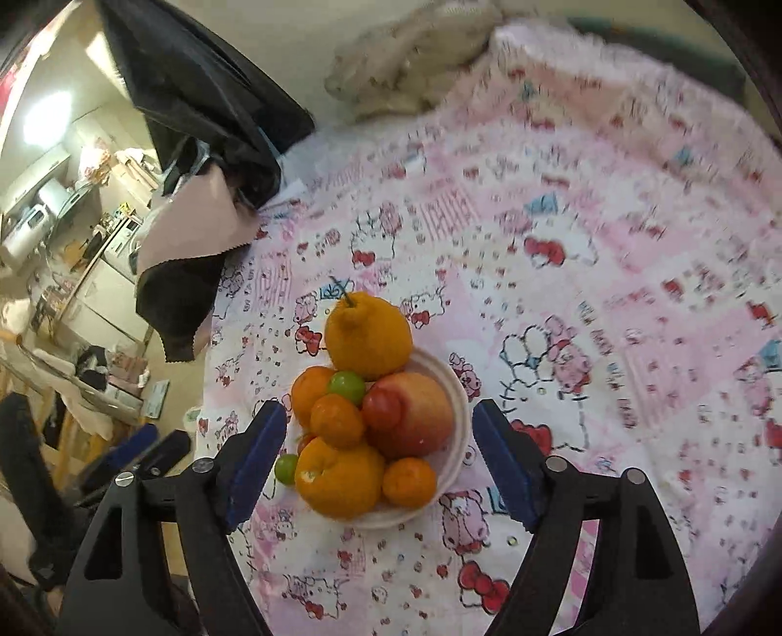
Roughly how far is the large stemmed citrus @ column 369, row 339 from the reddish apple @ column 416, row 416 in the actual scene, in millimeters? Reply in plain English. In the real scene, the large stemmed citrus and the reddish apple are separated by 76 millimeters, point to point.
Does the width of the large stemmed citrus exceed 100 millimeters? no
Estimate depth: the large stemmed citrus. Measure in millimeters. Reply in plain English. Looking through the camera, the large stemmed citrus is about 258 millimeters away.
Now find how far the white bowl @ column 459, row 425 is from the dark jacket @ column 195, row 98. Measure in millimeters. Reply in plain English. The estimated distance from the white bowl to the dark jacket is 1000 millimeters.
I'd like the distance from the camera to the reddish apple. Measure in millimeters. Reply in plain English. The reddish apple sits 233 millimeters from the camera.
